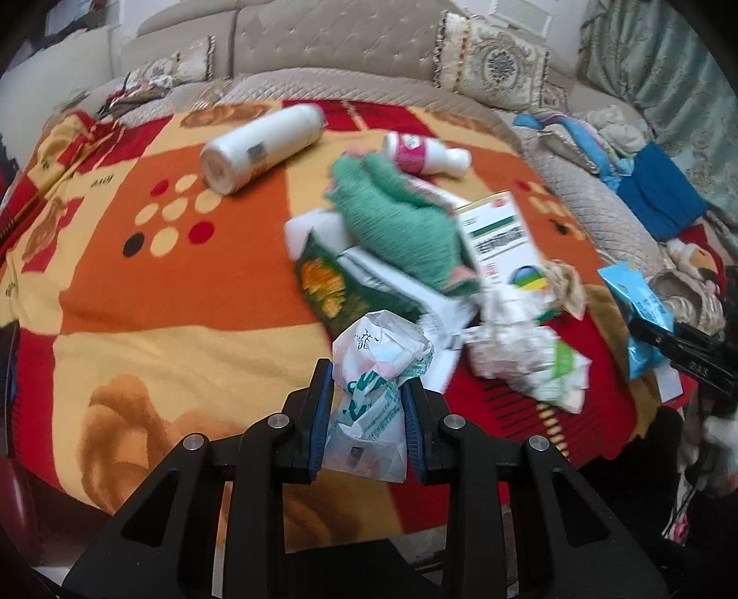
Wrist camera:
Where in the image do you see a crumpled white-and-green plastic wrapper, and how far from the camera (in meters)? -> (378, 364), 0.100 m
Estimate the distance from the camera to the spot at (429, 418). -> About 0.080 m
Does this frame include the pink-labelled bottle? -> Yes
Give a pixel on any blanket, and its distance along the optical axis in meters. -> (161, 285), 0.196 m
